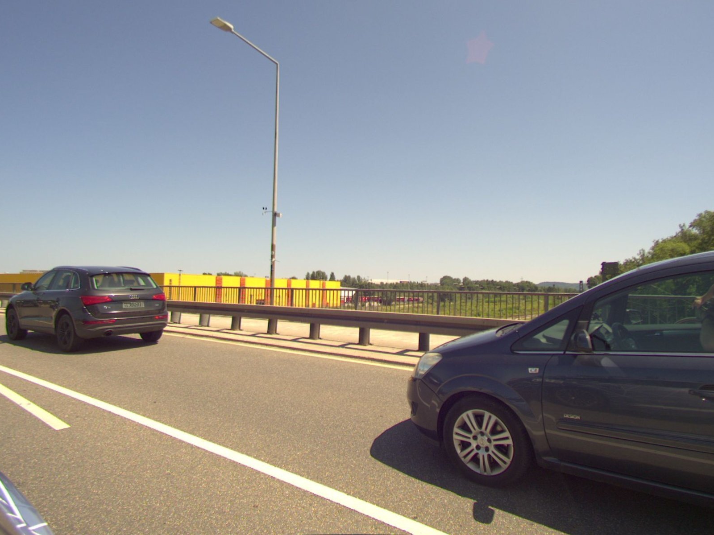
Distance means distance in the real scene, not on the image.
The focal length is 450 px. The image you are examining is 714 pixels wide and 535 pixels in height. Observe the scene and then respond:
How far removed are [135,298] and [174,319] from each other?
85 cm

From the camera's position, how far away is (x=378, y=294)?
38.3ft

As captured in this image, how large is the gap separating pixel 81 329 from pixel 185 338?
2.59 metres

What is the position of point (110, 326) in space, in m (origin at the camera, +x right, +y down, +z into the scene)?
(-4.34, 1.01, 7.82)

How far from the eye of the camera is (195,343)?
31.7 ft

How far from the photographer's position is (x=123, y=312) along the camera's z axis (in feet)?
26.3

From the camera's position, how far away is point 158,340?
9.31m

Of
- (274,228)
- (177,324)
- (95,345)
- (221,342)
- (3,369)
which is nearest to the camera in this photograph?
(3,369)

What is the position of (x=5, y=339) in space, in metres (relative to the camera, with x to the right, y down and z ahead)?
(-8.20, 1.64, 10.35)

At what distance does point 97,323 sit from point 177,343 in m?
1.96

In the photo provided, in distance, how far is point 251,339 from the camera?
9.75 meters

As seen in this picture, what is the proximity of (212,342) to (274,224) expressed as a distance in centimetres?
584

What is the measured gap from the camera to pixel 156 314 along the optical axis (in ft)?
27.7

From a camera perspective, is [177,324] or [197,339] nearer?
[177,324]

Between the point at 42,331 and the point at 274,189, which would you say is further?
the point at 274,189

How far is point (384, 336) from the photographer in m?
10.1

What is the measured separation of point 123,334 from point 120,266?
1.84 m

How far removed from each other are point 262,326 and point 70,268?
4868 mm

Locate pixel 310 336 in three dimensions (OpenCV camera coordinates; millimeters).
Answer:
(-974, 1408, 9377)

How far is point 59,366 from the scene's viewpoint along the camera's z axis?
289 inches

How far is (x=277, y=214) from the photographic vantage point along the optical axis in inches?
577

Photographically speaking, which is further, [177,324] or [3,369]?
[177,324]

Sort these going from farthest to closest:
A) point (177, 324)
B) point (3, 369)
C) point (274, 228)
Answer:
point (274, 228) → point (177, 324) → point (3, 369)
